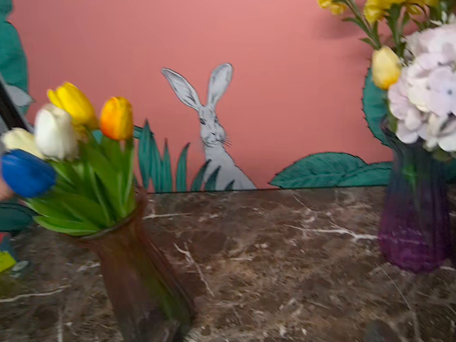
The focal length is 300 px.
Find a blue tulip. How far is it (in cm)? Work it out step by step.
Position in the image: (28, 173)
Endpoints: (15, 193), (35, 156)
Size in pixels = sqrt((35 - 15)^2 + (193 - 156)^2) = 42 px
Physical size: about 3.5 cm
Distance = focal length * physical size / size in pixels = 300 * 3.5 / 42 = 25.0 cm
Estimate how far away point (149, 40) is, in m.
0.643
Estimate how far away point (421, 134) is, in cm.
28.2
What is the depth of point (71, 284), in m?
0.570
